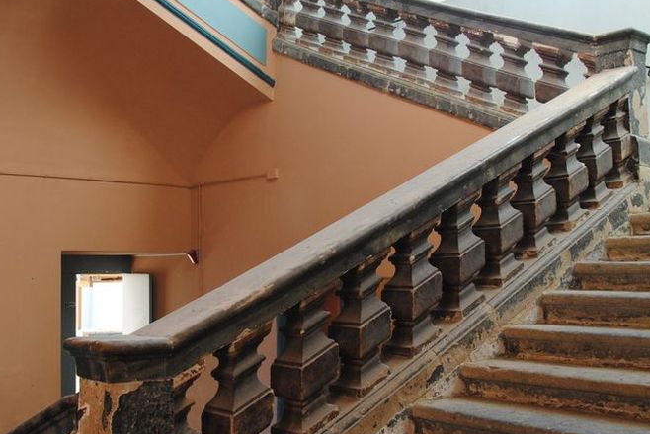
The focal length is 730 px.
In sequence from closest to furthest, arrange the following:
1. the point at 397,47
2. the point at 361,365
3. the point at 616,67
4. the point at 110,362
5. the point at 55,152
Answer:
the point at 110,362, the point at 361,365, the point at 616,67, the point at 397,47, the point at 55,152

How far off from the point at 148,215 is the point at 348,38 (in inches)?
109

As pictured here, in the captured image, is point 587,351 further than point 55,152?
No

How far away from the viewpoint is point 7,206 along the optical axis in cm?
642

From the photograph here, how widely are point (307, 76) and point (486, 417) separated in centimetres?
432

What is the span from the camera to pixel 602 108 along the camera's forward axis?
3.74 m

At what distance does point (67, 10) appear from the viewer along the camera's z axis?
5782 millimetres

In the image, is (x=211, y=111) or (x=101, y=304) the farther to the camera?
(x=101, y=304)

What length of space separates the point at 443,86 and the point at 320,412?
348 cm

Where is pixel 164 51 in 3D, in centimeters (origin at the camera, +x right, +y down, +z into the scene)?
(-137, -141, 621)

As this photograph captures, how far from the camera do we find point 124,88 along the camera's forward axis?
6.65 meters

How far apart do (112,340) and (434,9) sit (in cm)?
417

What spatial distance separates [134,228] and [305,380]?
5279 millimetres

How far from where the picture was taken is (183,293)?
7.72 meters

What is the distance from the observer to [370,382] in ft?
8.15

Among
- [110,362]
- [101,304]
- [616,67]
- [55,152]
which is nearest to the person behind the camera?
[110,362]

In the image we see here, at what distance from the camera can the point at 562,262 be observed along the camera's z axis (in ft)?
10.7

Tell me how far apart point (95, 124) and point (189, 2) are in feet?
5.17

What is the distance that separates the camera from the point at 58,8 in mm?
5752

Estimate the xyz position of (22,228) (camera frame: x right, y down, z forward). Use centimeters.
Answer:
(-274, 10, 652)

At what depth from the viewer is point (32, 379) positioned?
649 cm

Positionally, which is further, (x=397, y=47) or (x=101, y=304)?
(x=101, y=304)

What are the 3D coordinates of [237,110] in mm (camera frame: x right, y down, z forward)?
(-818, -989, 6834)
